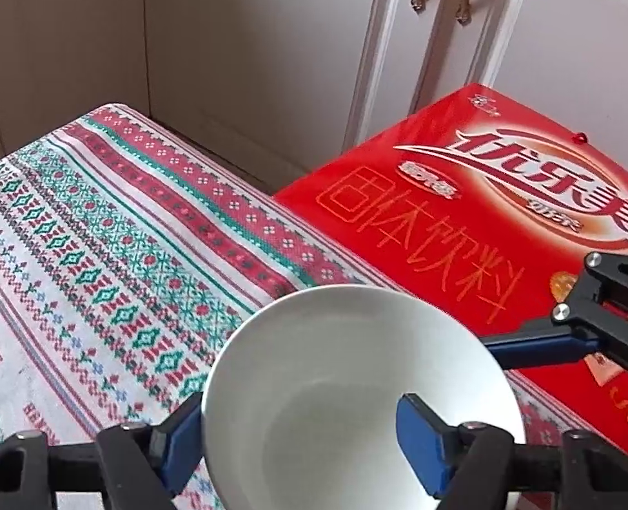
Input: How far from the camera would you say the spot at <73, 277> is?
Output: Estimated at 9.3 inches.
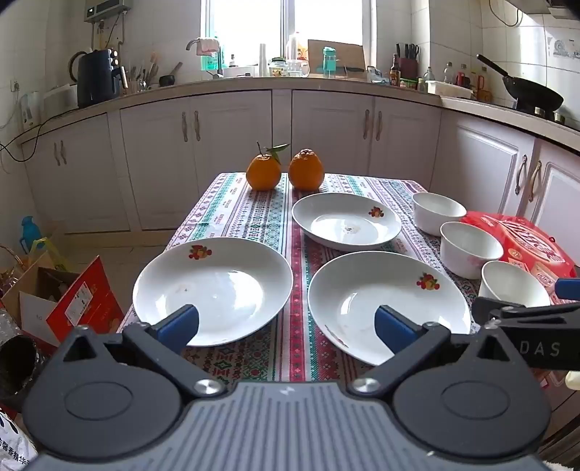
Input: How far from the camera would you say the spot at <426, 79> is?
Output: Estimated at 46.4 inches.
